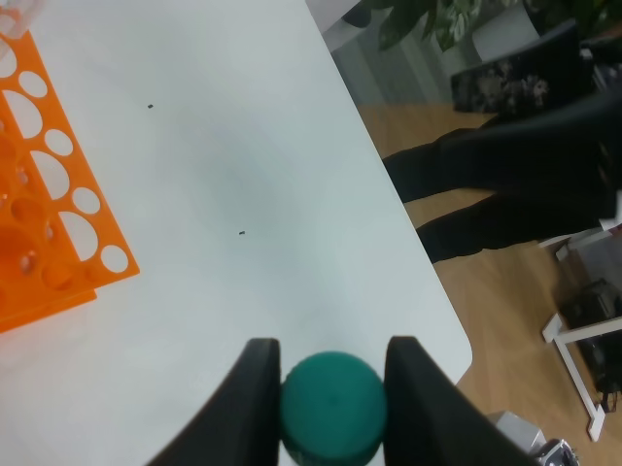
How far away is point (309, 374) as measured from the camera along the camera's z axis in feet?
0.37

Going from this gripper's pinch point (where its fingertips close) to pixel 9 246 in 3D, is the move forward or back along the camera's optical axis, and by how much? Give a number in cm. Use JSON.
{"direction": "forward", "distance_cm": 18.2}

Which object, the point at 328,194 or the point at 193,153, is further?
the point at 328,194

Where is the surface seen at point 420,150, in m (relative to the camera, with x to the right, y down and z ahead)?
(0.270, -0.223, 1.534)

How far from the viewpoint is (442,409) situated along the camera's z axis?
9.1cm

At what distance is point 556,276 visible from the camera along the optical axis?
12.002 ft

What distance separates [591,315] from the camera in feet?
11.83

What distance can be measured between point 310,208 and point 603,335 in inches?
138.41

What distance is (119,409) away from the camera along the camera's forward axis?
359mm

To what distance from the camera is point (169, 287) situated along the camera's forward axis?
42.2 centimetres

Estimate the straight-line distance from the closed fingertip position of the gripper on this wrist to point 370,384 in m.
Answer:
0.01

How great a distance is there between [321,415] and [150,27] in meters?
0.48

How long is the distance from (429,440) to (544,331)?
3.31 meters

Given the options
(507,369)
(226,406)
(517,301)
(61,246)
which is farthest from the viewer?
(517,301)

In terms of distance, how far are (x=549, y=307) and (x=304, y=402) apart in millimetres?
3509

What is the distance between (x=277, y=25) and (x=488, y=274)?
93.72 inches

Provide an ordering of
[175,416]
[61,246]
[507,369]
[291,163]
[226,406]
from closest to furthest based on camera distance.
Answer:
[226,406] → [61,246] → [175,416] → [291,163] → [507,369]

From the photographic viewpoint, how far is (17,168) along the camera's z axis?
0.33 meters

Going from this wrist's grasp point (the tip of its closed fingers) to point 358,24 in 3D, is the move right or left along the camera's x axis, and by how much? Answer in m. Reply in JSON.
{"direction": "right", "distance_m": 0.114}

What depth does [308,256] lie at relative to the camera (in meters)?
0.56

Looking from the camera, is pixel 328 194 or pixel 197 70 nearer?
pixel 197 70

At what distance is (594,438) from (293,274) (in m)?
3.15

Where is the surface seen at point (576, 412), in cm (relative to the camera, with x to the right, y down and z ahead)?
(133.3, 89.9, 305.1)

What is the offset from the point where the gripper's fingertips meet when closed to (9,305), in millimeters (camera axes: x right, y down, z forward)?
(-150, 3, 161)

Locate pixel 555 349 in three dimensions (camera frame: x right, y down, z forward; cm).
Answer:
(126.7, 60.1, 315.6)

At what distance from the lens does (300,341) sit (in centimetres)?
50.6

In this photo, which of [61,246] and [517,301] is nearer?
[61,246]
